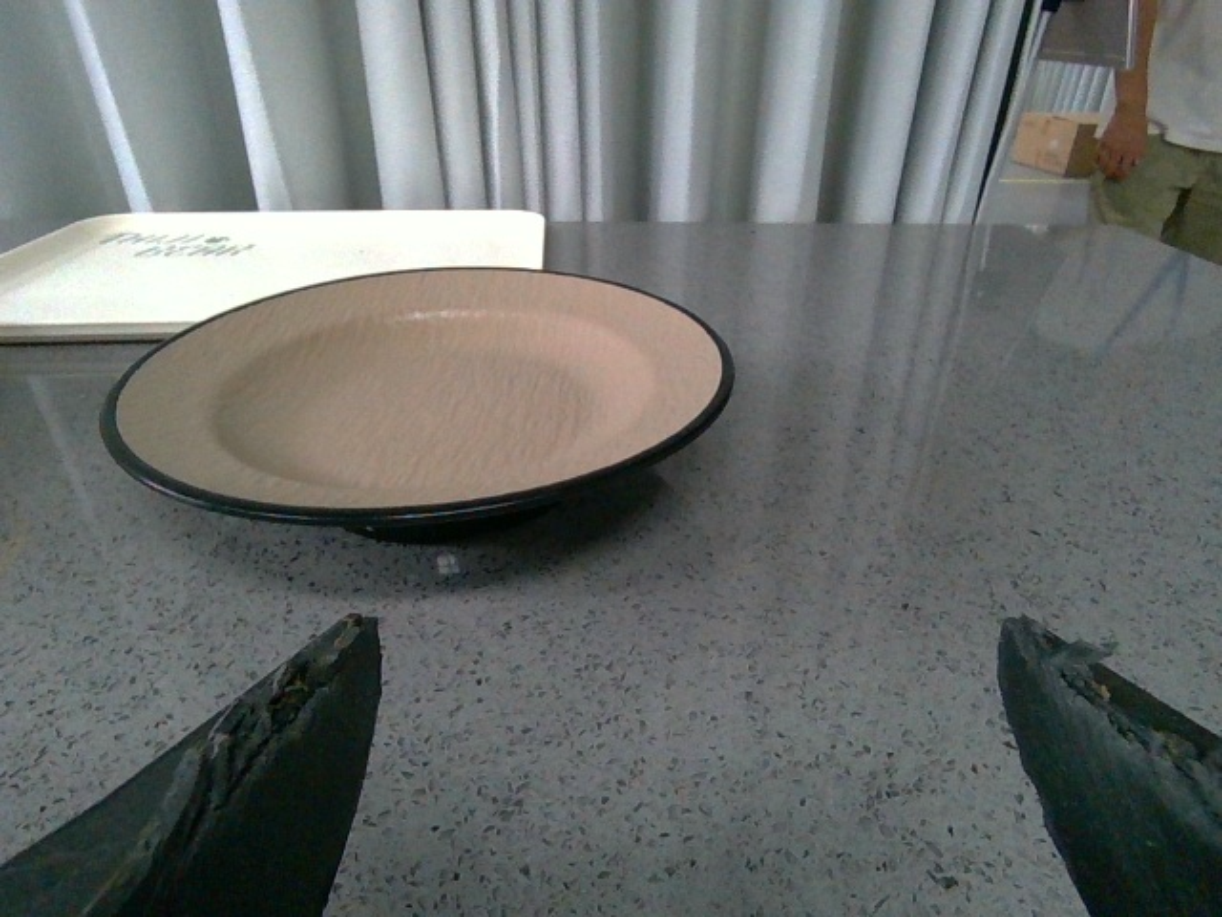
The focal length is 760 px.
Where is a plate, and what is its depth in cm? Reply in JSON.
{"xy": [396, 402], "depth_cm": 31.9}
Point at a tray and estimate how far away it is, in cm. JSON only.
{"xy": [125, 276], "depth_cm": 52.4}
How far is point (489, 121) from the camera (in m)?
0.651
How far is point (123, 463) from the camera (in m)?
0.219
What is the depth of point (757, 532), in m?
0.276
